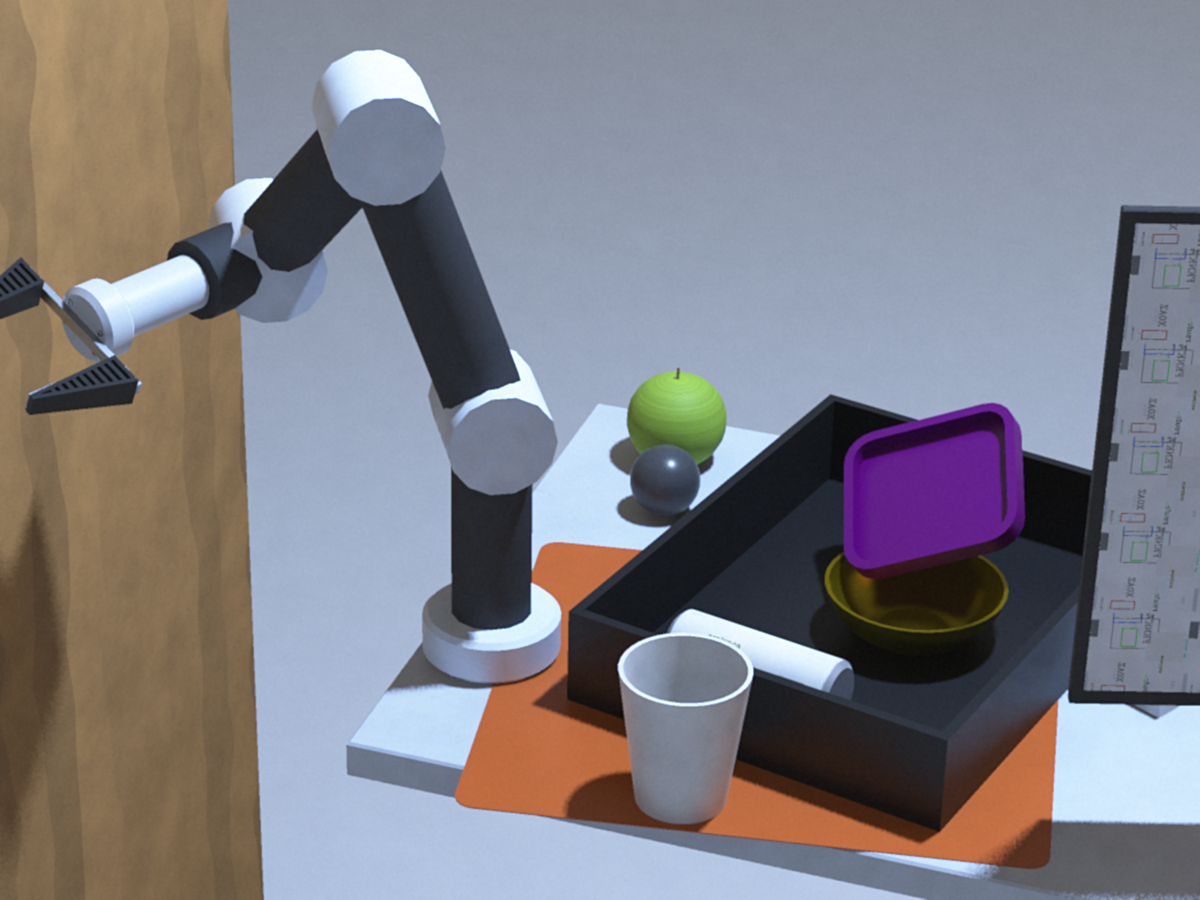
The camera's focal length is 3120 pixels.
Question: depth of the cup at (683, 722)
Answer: 2.08m

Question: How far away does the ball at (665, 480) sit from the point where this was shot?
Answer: 2.47m

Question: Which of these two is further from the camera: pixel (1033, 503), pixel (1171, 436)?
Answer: pixel (1033, 503)

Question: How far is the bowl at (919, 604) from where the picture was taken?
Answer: 2.37m

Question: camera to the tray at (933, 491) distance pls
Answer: 2.36m

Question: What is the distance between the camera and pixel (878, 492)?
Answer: 2.38m

